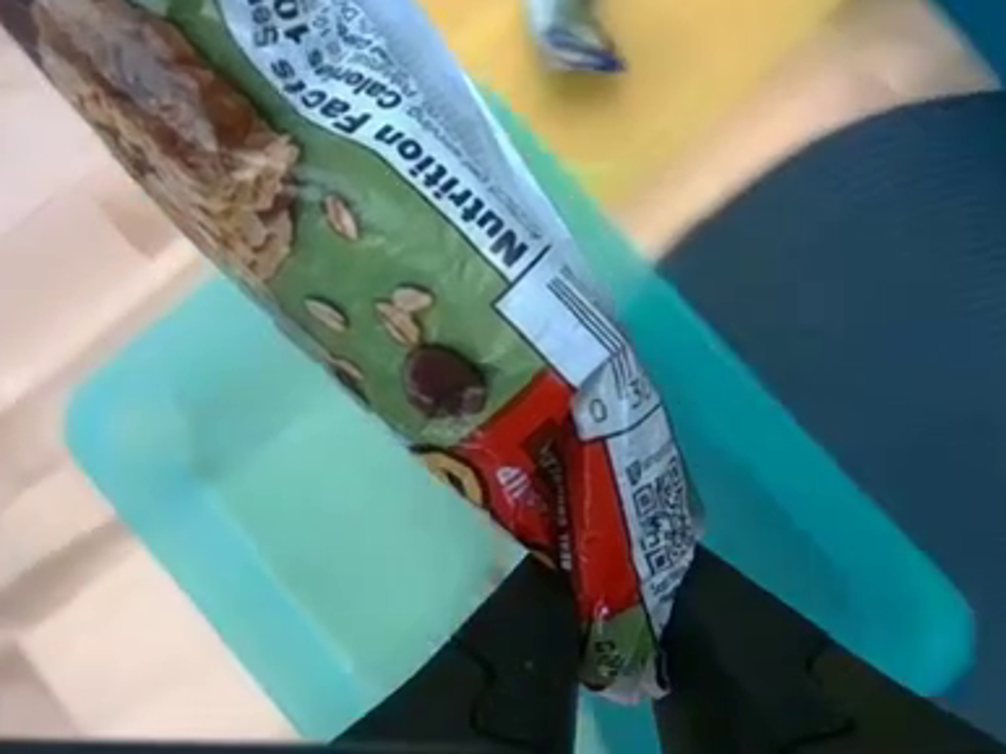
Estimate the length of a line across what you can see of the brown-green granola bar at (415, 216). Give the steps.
Real size ≈ 2.8 cm
Edges: (286, 332), (507, 136)
Size in the image = sqrt((507 - 286)^2 + (332 - 136)^2) = 295 px
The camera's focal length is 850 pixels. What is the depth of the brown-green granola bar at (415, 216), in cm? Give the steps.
Depth = focal length * real size / size in the image = 850 * 2.8 / 295 = 8.1 cm
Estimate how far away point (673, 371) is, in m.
0.313
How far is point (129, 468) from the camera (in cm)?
30.5
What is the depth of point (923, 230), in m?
0.347
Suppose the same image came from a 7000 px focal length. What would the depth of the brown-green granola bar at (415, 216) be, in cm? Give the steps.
Depth = focal length * real size / size in the image = 7000 * 2.8 / 295 = 66.4 cm
